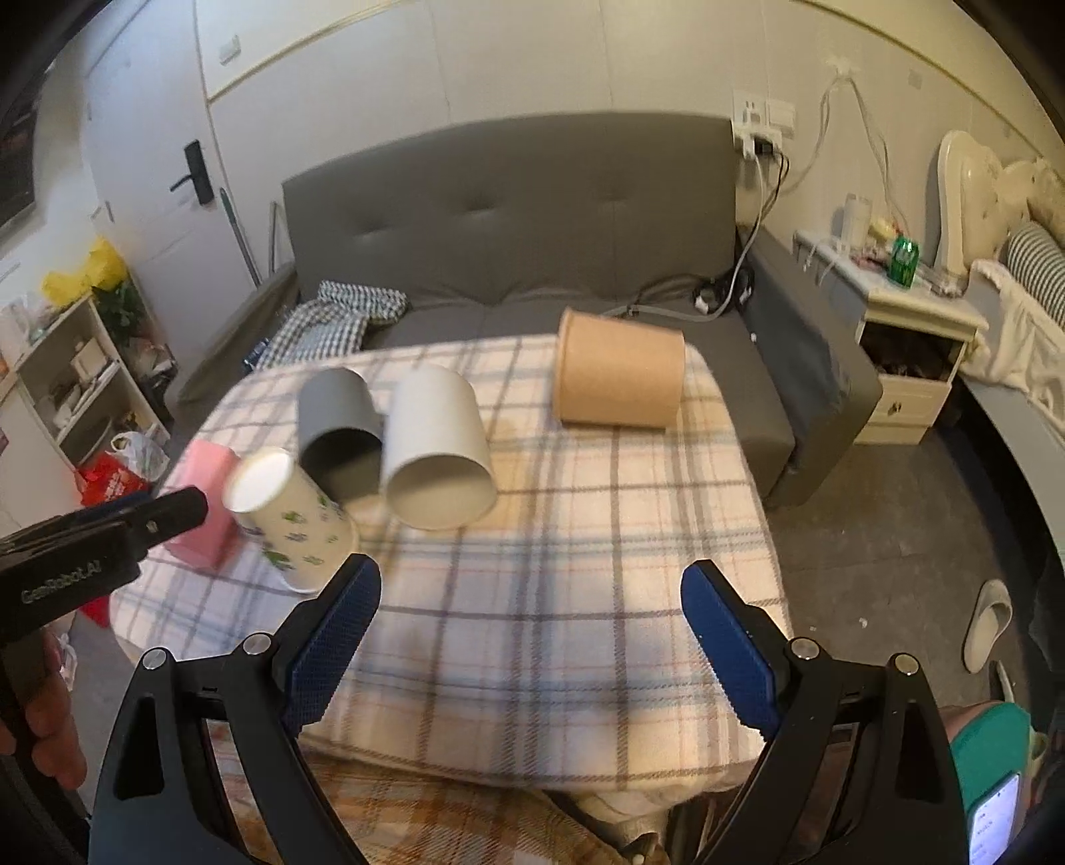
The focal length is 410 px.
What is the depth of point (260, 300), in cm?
86.3
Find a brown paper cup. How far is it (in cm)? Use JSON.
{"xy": [619, 373], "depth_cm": 26.1}
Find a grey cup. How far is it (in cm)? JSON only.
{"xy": [338, 422], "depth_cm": 25.0}
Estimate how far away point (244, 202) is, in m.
0.869
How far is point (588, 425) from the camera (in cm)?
31.6
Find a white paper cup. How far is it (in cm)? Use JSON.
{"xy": [438, 482], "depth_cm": 26.8}
